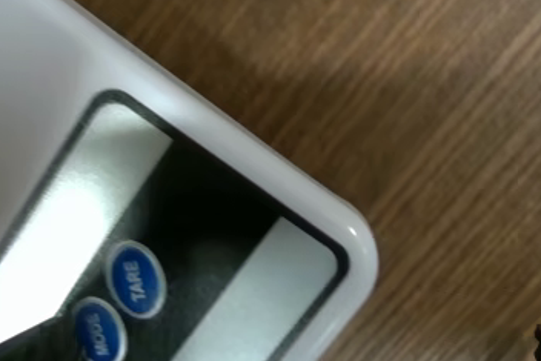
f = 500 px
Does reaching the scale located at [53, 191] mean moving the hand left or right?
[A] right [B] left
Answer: [B]
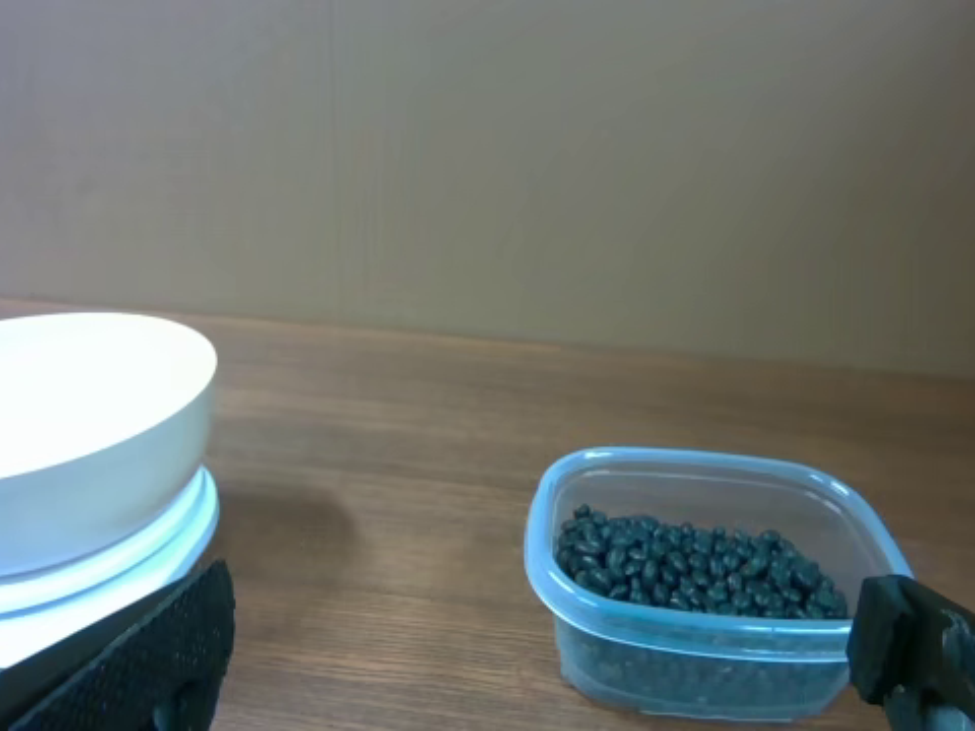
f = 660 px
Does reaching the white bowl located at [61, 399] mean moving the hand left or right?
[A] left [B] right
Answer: [A]
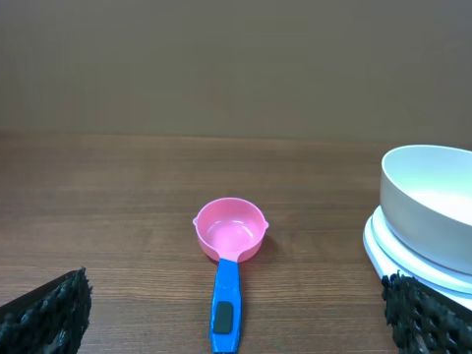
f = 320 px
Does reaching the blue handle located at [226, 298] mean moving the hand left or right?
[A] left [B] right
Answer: [A]
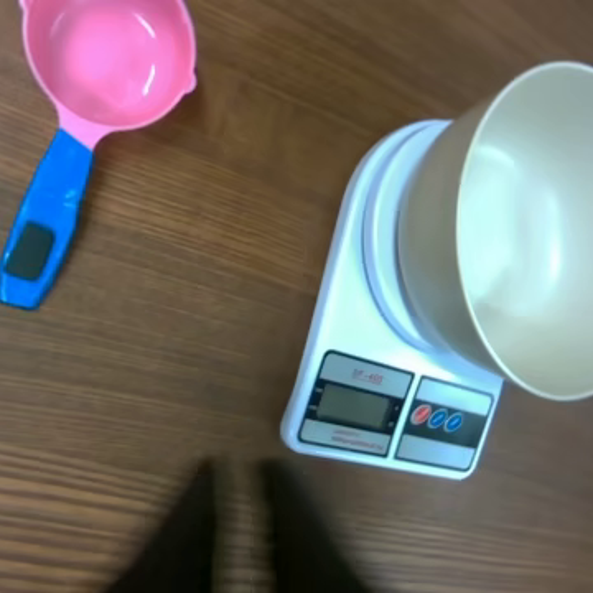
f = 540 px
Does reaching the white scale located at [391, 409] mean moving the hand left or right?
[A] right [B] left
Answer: [A]
